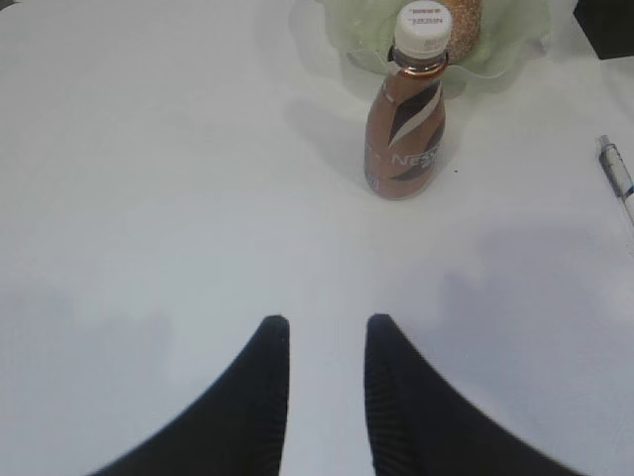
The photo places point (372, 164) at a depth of 39 centimetres.
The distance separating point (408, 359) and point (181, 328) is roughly 31 centimetres.
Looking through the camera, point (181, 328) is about 37 centimetres away.
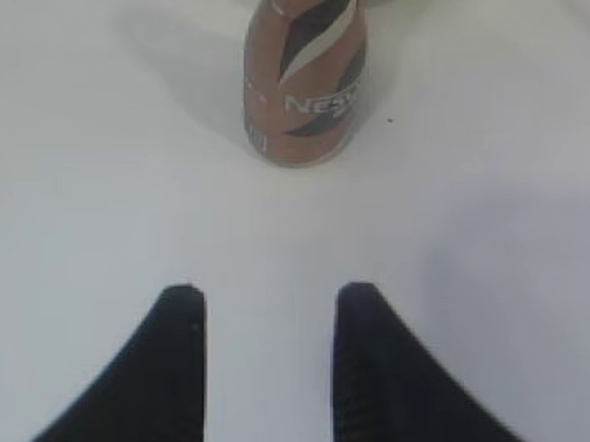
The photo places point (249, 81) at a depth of 38 centimetres.
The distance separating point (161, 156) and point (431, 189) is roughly 14 centimetres.
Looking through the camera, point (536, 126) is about 45 centimetres away.
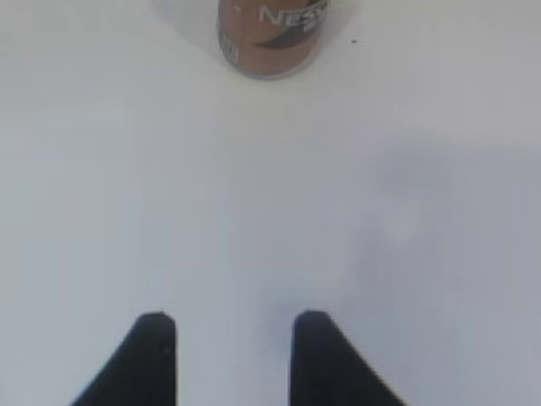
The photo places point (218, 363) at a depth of 34 centimetres.
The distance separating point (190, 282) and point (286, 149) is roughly 9 centimetres.
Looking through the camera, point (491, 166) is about 40 centimetres away.
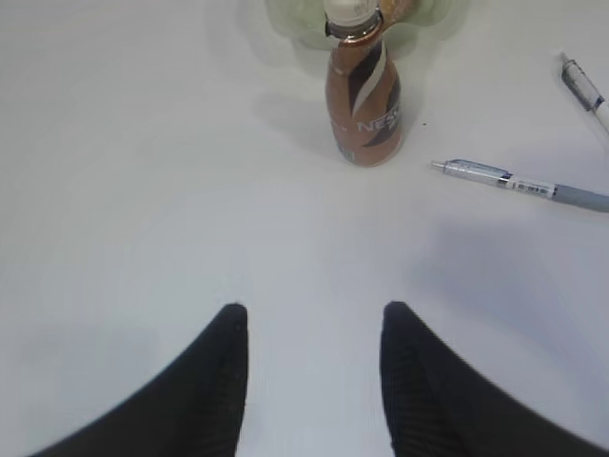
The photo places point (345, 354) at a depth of 35 centimetres.
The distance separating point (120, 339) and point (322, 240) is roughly 19 centimetres.
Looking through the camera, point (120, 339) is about 39 centimetres away.
